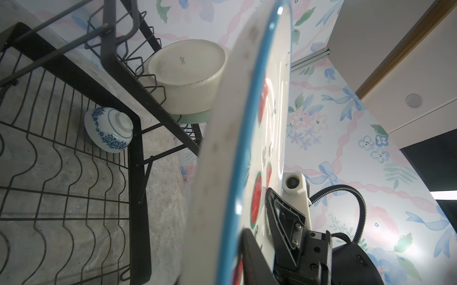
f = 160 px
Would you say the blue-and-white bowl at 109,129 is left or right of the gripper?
left
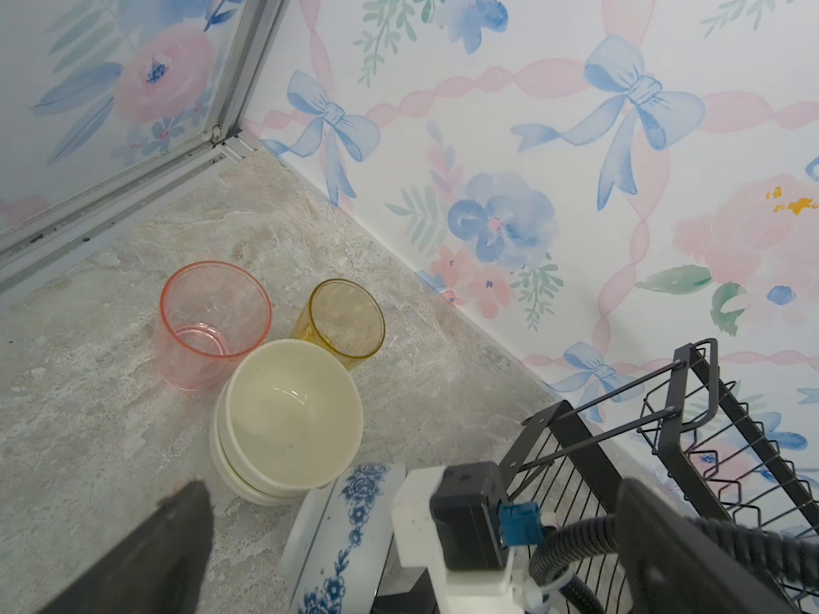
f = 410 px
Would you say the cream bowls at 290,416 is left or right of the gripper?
left
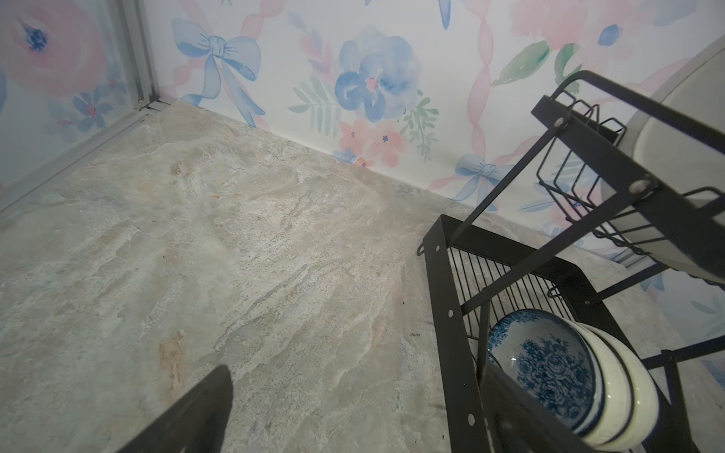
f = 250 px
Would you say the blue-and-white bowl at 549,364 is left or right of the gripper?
right
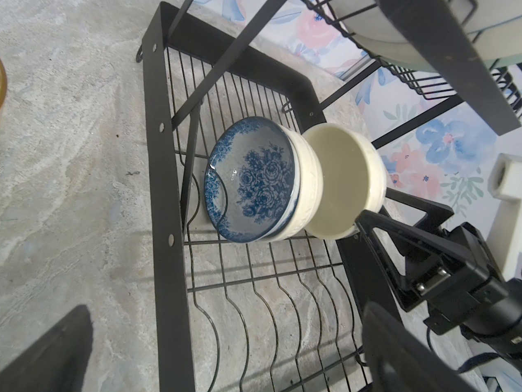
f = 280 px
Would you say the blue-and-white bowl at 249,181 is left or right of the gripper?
right
